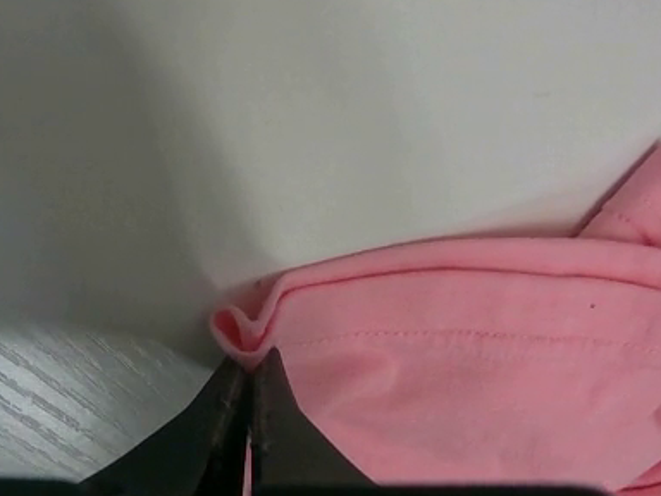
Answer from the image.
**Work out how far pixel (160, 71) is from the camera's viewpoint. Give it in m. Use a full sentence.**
The range from the camera to pixel (160, 71) is 0.106 metres.

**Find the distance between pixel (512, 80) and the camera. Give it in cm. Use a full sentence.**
From where the picture was taken, pixel (512, 80) is about 14.6 centimetres away.

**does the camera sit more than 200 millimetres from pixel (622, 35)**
No.

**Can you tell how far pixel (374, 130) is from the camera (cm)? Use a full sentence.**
Pixel (374, 130) lies at roughly 13.4 centimetres from the camera.

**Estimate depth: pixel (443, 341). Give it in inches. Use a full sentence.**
Pixel (443, 341) appears at a camera distance of 6.6 inches.

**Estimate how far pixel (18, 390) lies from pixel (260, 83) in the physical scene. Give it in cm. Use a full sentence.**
Measured in 3D, the distance from pixel (260, 83) to pixel (18, 390) is 7.3 centimetres.

